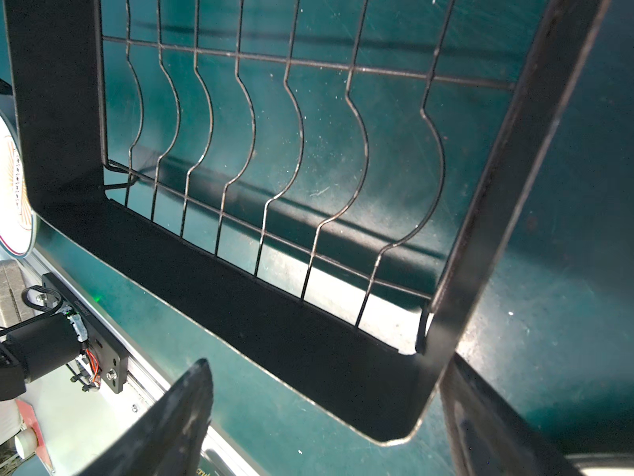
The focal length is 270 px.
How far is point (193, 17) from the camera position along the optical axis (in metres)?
0.172

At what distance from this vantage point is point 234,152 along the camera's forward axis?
0.603 ft

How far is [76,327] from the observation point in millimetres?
362

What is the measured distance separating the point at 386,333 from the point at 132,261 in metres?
0.165

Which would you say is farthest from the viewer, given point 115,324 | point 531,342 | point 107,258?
point 115,324

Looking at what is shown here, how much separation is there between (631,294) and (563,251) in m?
0.028

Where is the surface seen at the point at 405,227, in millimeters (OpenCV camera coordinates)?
(49, -6, 149)

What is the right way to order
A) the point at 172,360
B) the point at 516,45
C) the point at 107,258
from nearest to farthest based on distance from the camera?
the point at 516,45, the point at 107,258, the point at 172,360

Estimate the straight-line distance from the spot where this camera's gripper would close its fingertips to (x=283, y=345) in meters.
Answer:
0.043

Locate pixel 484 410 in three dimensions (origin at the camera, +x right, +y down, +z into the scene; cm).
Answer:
(4.1, 3.9, 6.8)

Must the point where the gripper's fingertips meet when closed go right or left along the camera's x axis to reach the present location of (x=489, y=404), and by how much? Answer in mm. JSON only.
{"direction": "right", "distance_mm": 43}

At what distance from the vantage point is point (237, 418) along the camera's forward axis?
0.267 m

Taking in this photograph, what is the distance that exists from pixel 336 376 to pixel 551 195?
0.403 ft

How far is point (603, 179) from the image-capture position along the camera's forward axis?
0.108 m

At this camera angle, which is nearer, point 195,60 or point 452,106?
point 452,106

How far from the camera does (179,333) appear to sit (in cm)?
28.3

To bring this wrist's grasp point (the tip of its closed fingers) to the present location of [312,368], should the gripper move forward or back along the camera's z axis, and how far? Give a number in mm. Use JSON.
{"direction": "forward", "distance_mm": 31}

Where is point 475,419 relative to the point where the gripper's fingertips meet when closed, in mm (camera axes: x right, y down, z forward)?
(42, 1, -24)

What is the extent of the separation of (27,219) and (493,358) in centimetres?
57.2

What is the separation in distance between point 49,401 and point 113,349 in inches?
14.55

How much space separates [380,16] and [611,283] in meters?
0.154

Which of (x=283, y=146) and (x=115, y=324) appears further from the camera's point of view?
(x=115, y=324)

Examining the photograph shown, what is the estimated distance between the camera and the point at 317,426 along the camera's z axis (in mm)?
219

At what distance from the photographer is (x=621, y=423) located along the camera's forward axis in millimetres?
128

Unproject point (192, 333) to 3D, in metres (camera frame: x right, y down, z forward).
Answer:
(-0.123, 0.088, 0.272)

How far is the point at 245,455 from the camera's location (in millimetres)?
276

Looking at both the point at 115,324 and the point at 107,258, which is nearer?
the point at 107,258
